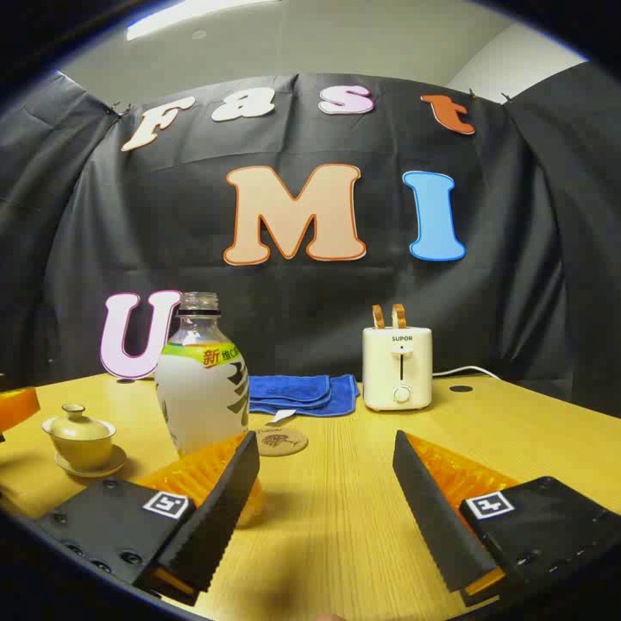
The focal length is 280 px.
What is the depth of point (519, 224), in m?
0.607
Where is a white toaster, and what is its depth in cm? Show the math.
Location: (397, 366)
Endpoints: (362, 368), (432, 368)
Apparent size = 432 − 362 = 70 px
Actual size ≈ 12.0 cm
Distance from the camera = focal length × actual size ÷ apparent size = 280 × 12.0 ÷ 70 = 48.0 cm
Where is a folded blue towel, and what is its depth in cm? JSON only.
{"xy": [296, 392], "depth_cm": 51.9}
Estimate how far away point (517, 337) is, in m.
0.626
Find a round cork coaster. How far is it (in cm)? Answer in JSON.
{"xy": [281, 442], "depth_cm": 33.5}
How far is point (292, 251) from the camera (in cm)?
66.3
